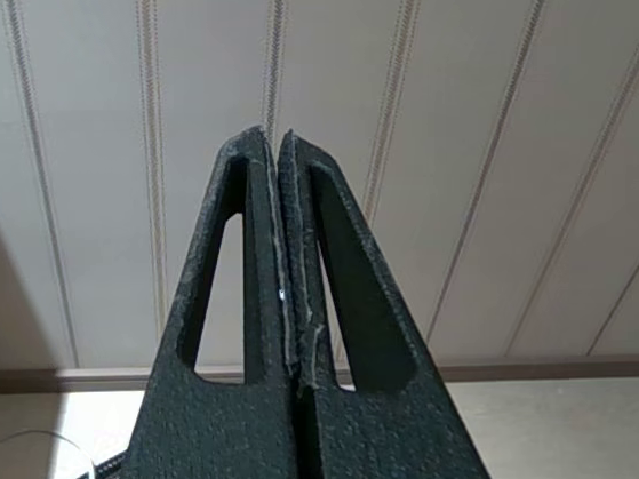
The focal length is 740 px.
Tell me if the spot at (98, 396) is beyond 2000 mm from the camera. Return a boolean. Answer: false
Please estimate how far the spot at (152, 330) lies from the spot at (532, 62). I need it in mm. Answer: 541
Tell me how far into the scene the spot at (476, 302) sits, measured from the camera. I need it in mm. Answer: 933
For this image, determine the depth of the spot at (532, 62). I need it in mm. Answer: 680
